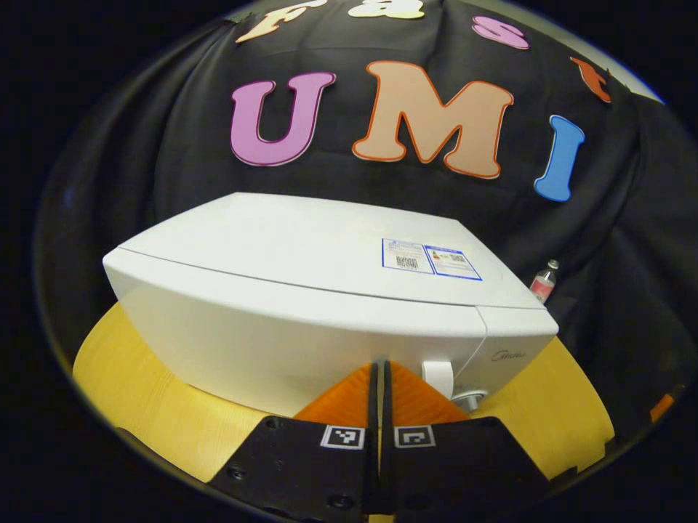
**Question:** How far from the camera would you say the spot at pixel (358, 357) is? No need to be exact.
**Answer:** 5 in.

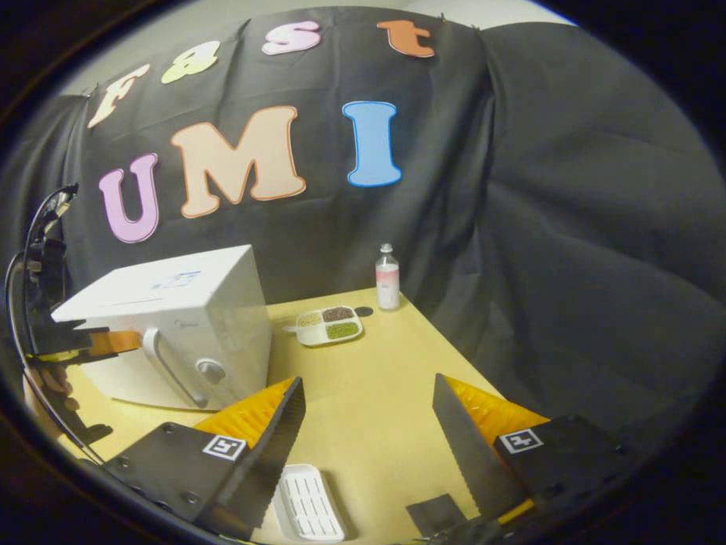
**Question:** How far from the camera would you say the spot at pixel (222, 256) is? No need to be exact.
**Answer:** 18 in.

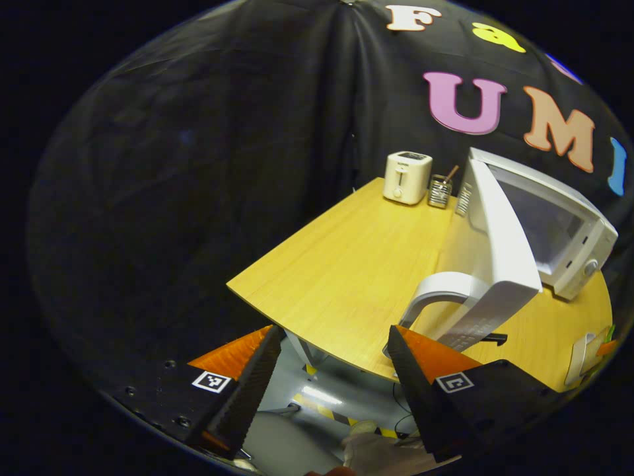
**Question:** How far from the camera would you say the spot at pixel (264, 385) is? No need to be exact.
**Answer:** 4 in.

